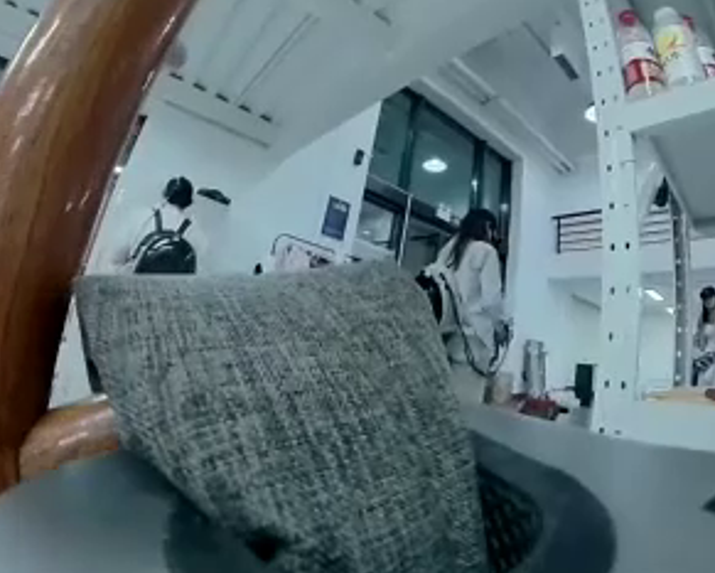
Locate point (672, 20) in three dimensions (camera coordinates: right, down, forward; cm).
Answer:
(51.6, -40.7, 38.8)

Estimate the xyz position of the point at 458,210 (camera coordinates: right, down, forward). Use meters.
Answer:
(1.491, -1.101, 5.277)

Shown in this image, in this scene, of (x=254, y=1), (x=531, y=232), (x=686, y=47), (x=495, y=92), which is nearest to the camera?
(x=686, y=47)

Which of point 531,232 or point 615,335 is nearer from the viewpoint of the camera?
point 615,335

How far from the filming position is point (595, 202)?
221.17 inches

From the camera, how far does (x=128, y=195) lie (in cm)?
276.4

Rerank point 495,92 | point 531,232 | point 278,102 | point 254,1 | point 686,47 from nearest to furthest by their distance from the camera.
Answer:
1. point 686,47
2. point 254,1
3. point 278,102
4. point 495,92
5. point 531,232

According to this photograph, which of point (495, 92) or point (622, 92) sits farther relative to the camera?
point (495, 92)

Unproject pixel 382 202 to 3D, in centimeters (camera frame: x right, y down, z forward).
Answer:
(29.9, -101.8, 445.5)

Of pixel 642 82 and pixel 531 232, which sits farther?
pixel 531 232

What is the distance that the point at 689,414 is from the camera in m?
0.341

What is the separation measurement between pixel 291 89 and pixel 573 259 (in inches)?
220.50

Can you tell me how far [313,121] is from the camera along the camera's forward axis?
2.956 metres

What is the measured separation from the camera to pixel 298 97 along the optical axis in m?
2.943

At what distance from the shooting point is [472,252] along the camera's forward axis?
72.27 inches

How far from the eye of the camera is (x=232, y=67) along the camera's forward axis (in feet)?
8.716

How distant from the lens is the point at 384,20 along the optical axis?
1917 millimetres

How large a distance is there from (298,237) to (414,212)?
6.139ft

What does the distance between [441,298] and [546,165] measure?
18.768 ft

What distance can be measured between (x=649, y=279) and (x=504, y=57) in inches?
174.21

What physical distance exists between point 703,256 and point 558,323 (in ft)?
9.118

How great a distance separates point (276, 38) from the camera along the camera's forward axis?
224.7 centimetres

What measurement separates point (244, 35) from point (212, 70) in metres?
0.622
